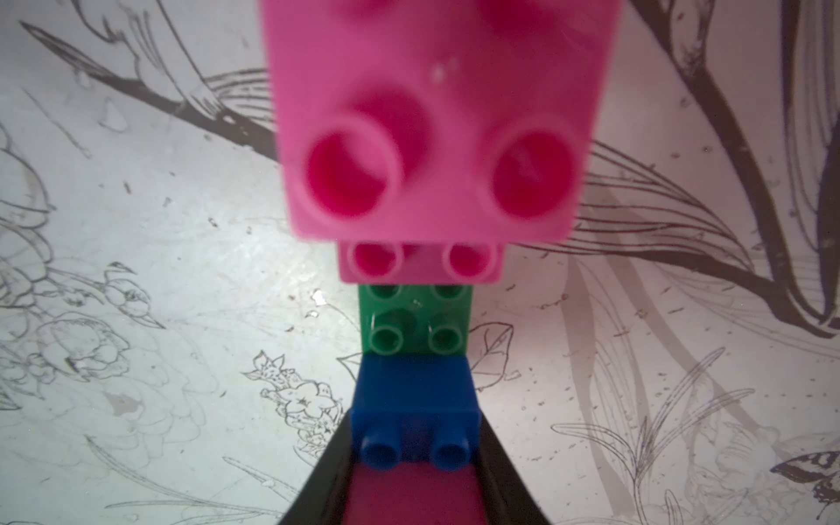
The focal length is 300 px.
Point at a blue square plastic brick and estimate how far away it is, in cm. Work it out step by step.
Pixel: (415, 414)
Endpoints: (350, 410), (480, 414)
Apparent size = sqrt((480 - 350)^2 + (414 - 410)^2) = 130 px
Real size ≈ 3.1 cm
Distance = focal length * real size / apparent size = 300 * 3.1 / 130 = 7.2 cm
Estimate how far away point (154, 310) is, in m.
0.103
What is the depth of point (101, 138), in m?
0.082
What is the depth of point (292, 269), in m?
0.099
